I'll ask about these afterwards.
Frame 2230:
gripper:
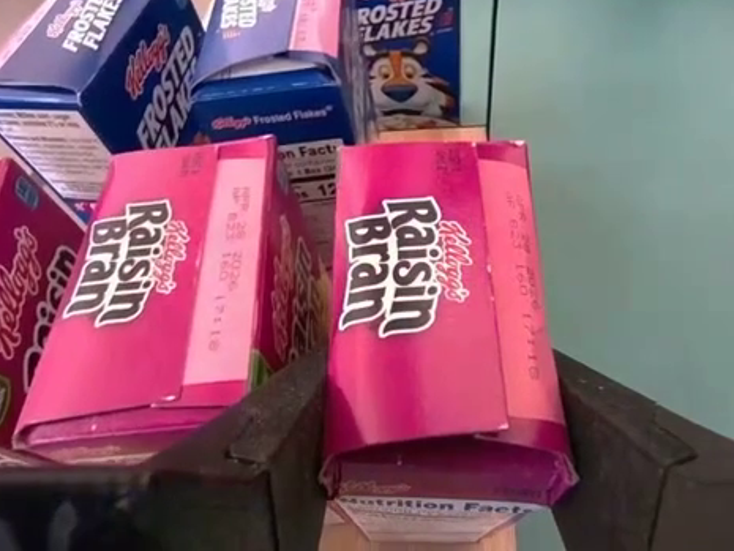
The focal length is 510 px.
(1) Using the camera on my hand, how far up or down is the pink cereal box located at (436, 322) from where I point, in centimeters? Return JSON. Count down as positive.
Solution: {"down_cm": -2.0}
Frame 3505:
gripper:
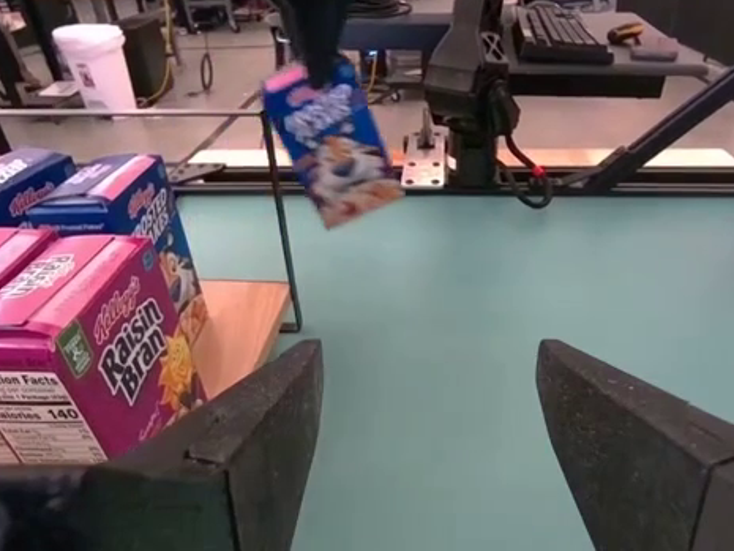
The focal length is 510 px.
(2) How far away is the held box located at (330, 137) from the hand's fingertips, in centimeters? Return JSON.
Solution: {"answer_cm": 30.0}
